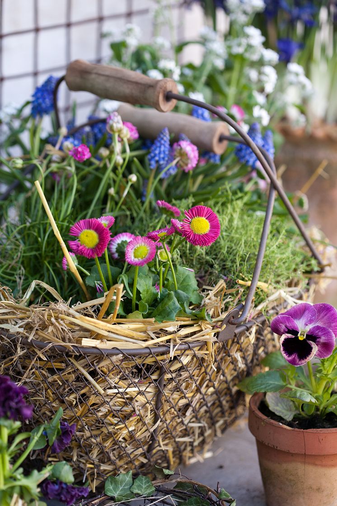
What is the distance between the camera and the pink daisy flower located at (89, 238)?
627mm
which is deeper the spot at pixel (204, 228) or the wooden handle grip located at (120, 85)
The wooden handle grip located at (120, 85)
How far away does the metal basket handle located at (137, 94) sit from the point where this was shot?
745mm
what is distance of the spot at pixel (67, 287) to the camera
748mm
